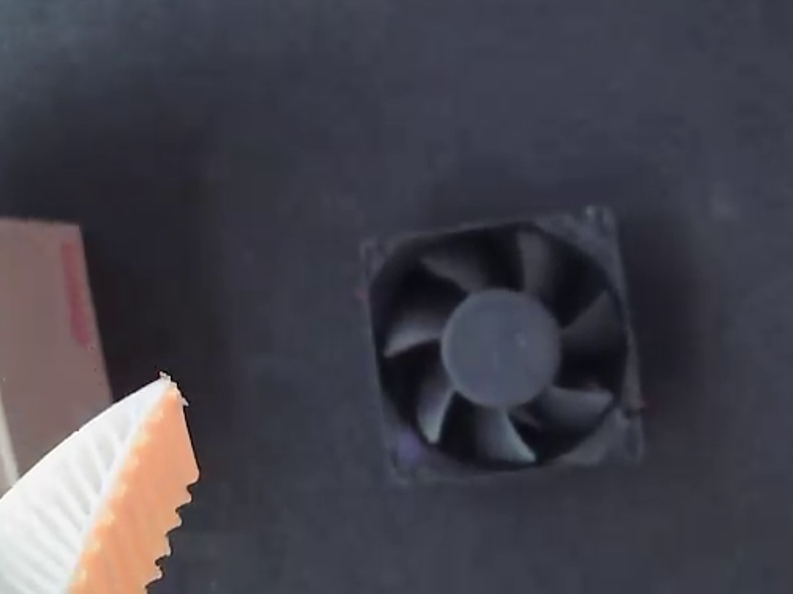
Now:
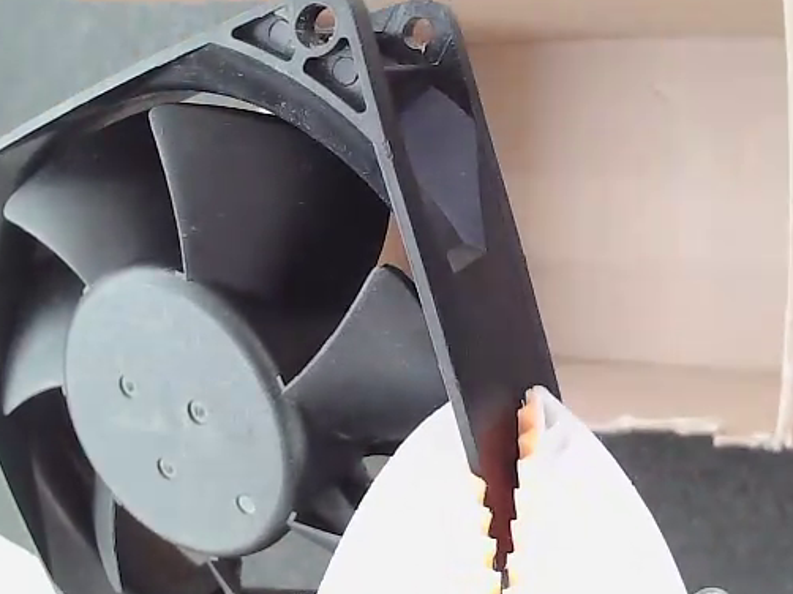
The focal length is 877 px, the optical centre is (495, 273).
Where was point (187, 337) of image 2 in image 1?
out of view
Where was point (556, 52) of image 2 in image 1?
out of view
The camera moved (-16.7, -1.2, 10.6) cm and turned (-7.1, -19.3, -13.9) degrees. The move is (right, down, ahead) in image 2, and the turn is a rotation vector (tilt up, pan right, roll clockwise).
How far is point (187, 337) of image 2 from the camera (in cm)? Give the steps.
Same point in image 1: out of view, so can't triangulate
Estimated depth ≈ 14.5 cm
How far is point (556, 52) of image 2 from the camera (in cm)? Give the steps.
Same point in image 1: out of view, so can't triangulate
Estimated depth ≈ 32.8 cm
